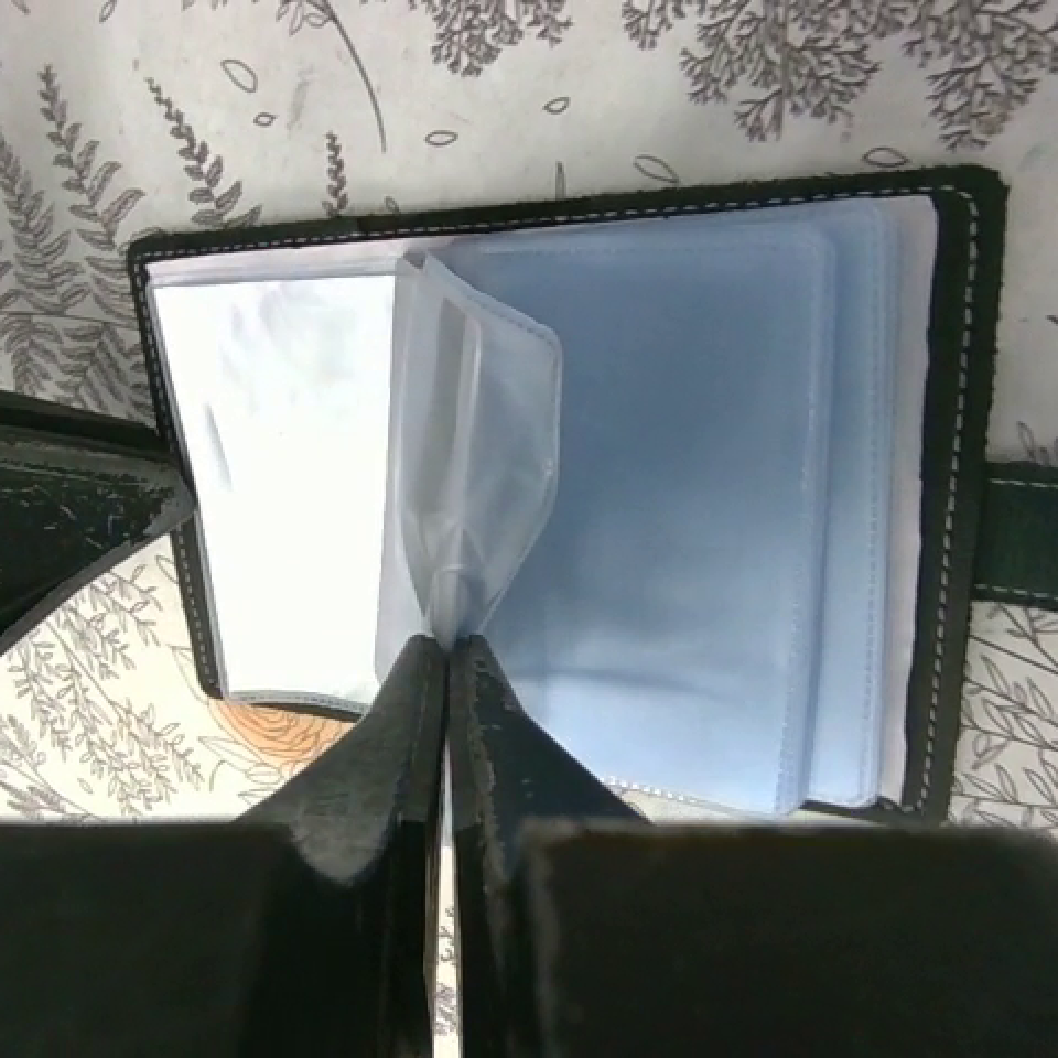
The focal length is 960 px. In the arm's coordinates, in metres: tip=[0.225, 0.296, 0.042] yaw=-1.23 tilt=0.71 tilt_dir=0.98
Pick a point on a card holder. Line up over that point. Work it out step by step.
Card holder: pixel (902, 574)
Spot straight below the gripper: (519, 597)
Error right in the picture ≈ 0.062 m
Error up in the picture ≈ 0.014 m
Picture right, in the arm's axes = (cos(yaw), sin(yaw)) = (cos(-1.23), sin(-1.23)) = (0.334, -0.942)
Picture up, in the arm's axes = (-sin(yaw), cos(yaw)) = (0.942, 0.334)
Move = error right * picture right + error up * picture up = 0.062 * (0.334, -0.942) + 0.014 * (0.942, 0.334) = (0.034, -0.054) m
New position = tip + move = (0.225, 0.296) + (0.034, -0.054) = (0.259, 0.242) m
Distance to move = sqrt(0.034^2 + (-0.054)^2) = 0.064 m
Already lined up (within 0.02 m)? 0.064 >= 0.02, so no
